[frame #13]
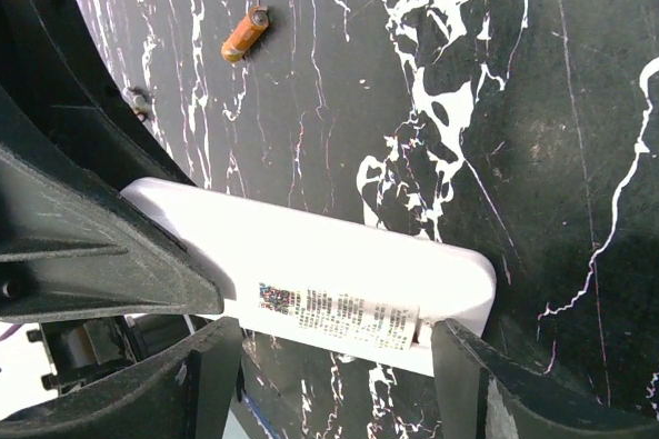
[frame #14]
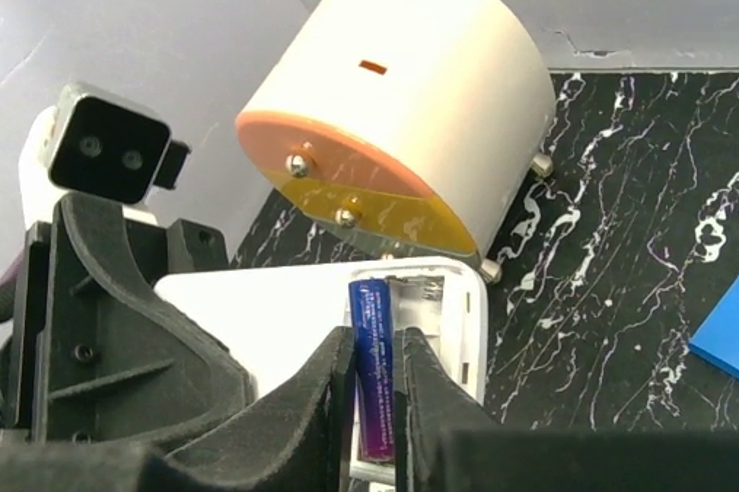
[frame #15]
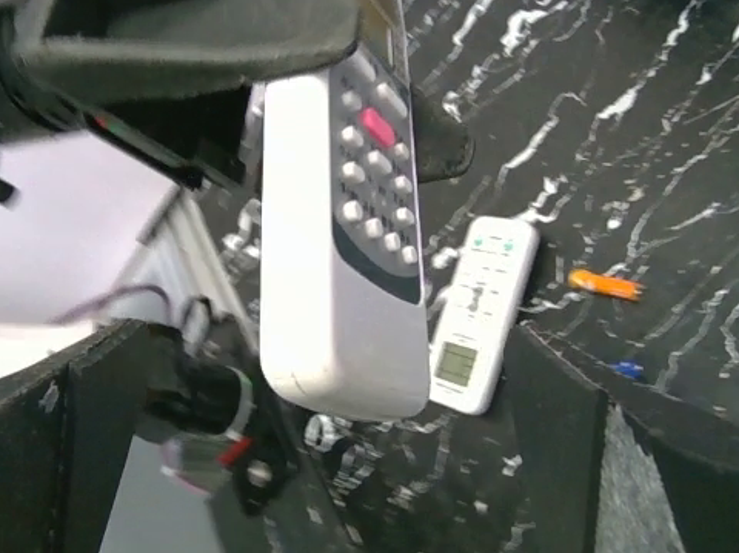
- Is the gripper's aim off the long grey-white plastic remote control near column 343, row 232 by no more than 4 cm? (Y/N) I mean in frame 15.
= Y.
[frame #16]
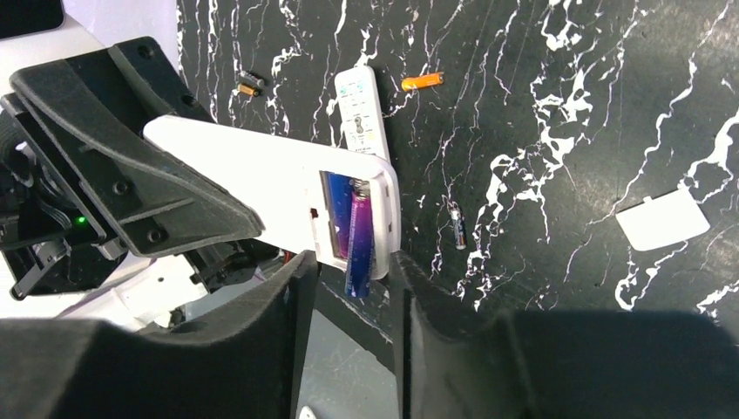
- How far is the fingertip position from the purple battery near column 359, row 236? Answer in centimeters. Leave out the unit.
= 1.1
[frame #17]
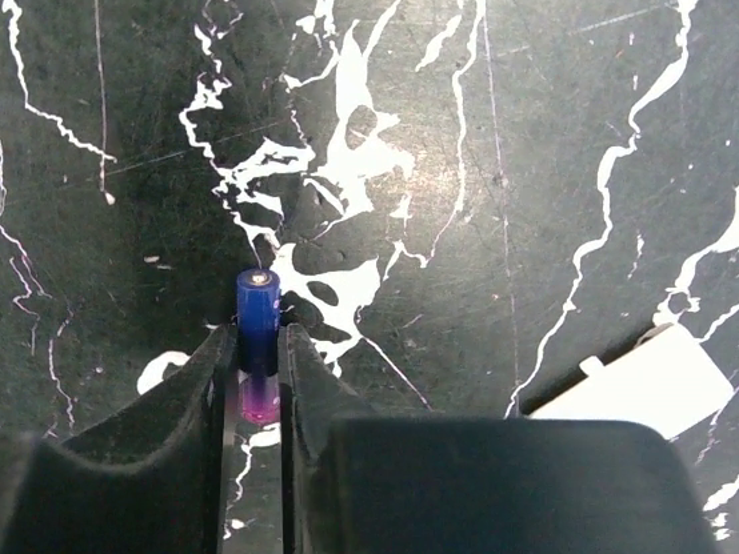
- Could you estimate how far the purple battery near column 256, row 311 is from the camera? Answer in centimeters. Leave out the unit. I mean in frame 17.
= 13.8
